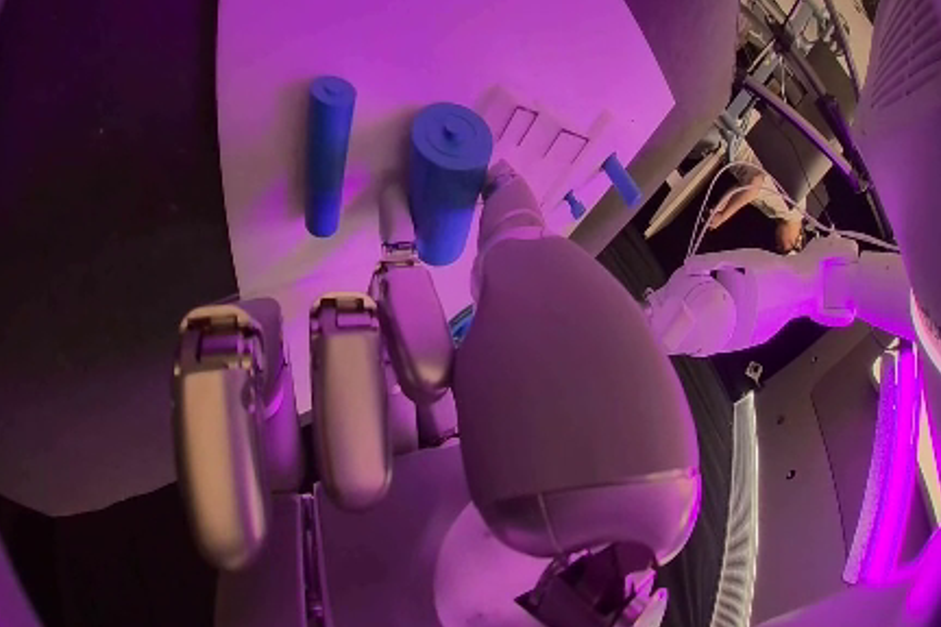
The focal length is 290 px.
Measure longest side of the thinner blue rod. It comes to about 1.9 inches.
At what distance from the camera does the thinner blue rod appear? I'd say 3.3 inches.
